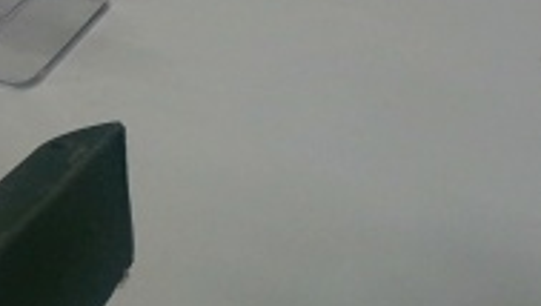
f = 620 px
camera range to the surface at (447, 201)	19.1 centimetres
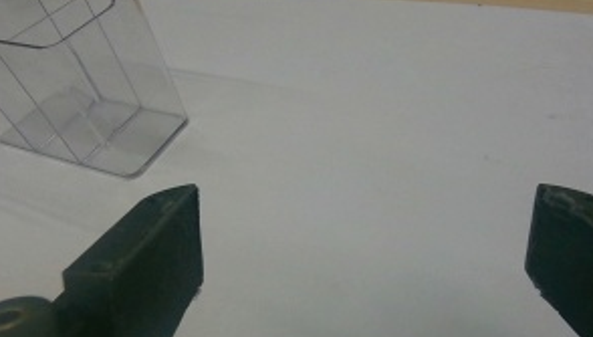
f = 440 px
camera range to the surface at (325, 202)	22.6 centimetres
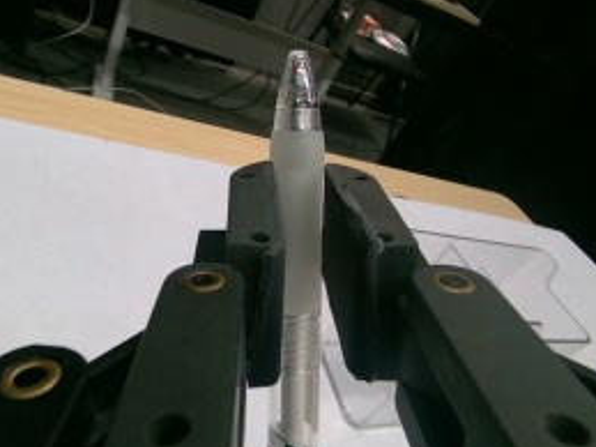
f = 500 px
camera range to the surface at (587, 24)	121.4 centimetres
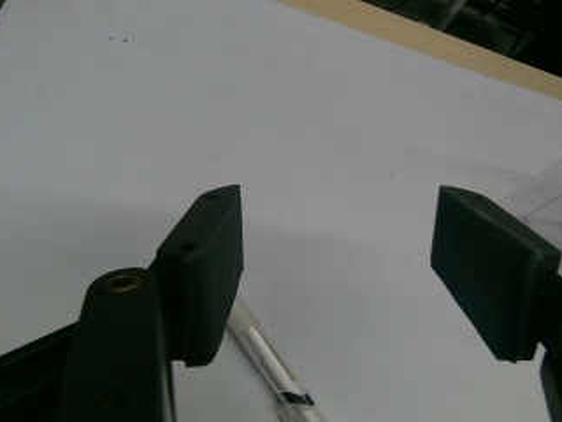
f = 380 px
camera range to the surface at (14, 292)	16.2 centimetres
